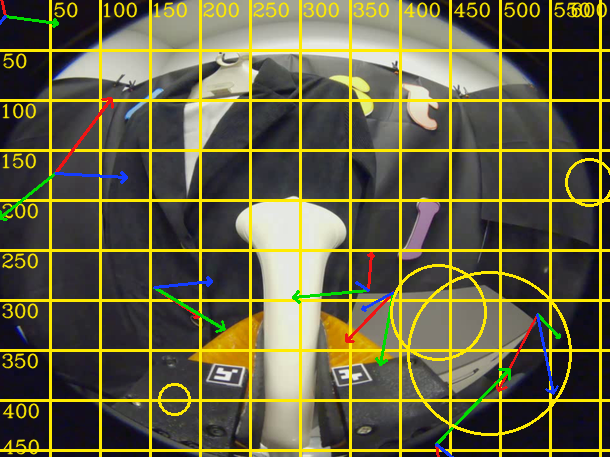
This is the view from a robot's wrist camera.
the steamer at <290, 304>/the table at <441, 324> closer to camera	the steamer
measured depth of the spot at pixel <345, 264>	0.258 m
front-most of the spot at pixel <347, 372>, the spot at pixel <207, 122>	the spot at pixel <347, 372>
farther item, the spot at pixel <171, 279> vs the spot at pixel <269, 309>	the spot at pixel <171, 279>
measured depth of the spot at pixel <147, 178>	0.210 m
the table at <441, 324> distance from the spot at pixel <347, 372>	0.396 m
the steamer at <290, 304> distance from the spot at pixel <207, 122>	0.279 m
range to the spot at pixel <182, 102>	0.215 m
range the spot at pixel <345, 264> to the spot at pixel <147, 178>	0.303 m
